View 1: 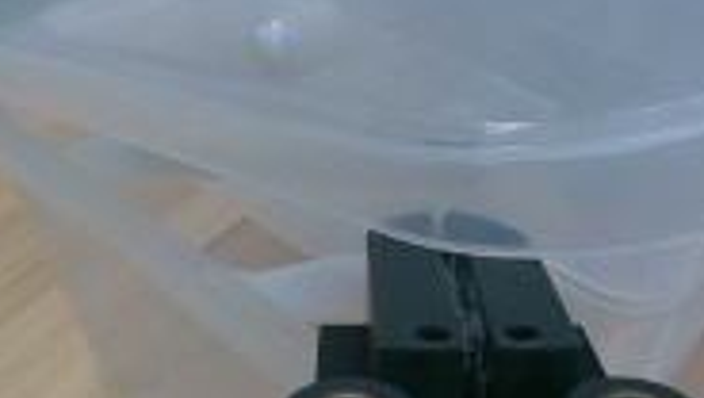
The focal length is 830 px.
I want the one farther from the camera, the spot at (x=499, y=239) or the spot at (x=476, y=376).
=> spot at (x=499, y=239)
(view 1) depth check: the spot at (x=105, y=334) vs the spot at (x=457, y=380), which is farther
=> spot at (x=105, y=334)
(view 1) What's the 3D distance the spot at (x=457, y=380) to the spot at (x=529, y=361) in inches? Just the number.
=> 0.3
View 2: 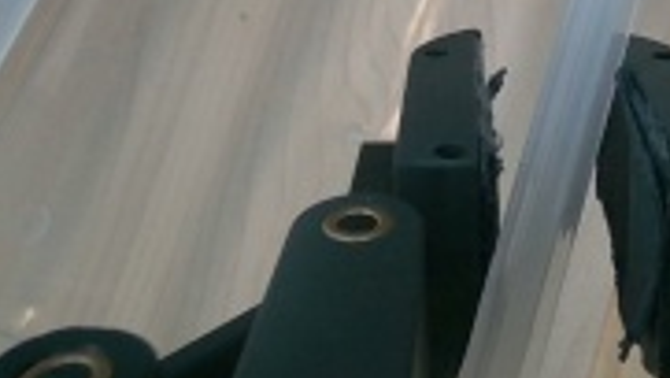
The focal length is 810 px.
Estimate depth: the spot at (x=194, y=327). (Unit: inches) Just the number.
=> 7.9
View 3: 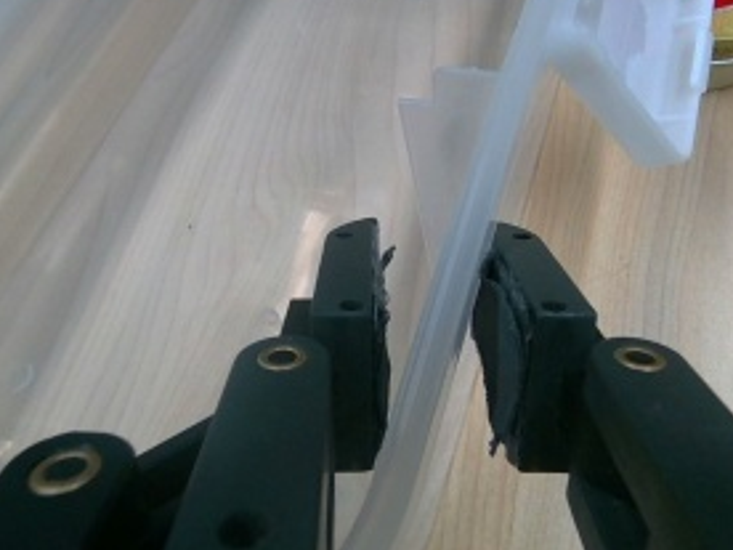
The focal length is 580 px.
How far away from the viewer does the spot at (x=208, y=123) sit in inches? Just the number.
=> 9.5
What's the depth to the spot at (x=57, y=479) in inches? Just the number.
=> 2.4
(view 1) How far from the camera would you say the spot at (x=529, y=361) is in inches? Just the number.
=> 3.3
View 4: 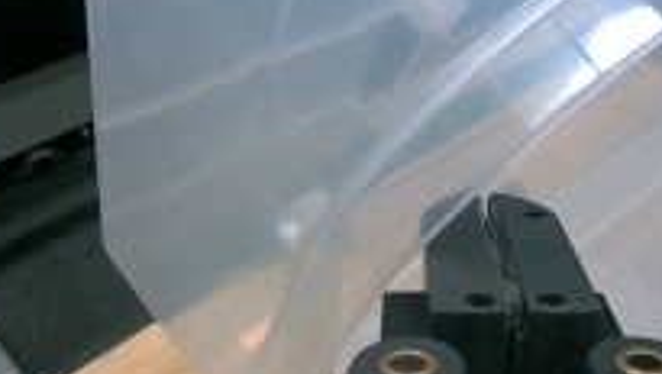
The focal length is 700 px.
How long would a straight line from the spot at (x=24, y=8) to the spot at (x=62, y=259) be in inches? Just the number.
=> 25.4
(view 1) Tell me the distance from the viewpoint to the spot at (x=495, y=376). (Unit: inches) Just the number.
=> 3.3
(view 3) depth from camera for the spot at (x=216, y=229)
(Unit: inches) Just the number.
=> 8.5
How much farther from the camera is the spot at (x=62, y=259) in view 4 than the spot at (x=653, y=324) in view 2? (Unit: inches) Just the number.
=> 63.6
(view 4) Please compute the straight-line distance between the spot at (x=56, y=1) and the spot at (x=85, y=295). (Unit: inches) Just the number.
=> 32.2
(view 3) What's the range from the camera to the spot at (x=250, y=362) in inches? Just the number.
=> 3.0
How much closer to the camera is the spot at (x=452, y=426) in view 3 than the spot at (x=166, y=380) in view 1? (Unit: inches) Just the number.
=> 2.1
